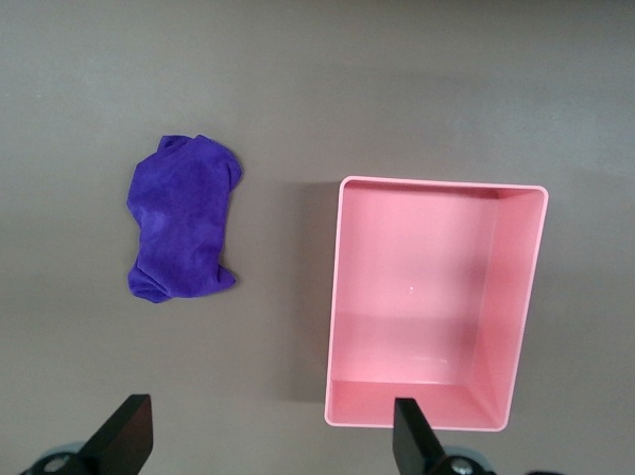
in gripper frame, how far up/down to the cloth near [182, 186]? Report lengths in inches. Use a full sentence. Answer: For the arm to point straight at the cloth near [182, 186], its up/down shift in gripper coordinates is 4.2in up.
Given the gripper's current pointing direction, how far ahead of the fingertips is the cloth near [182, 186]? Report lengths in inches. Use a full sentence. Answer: The gripper's remaining advance to be level with the cloth near [182, 186] is 15.6in.
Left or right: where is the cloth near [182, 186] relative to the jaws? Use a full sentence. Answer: The cloth near [182, 186] lies to the gripper's left.
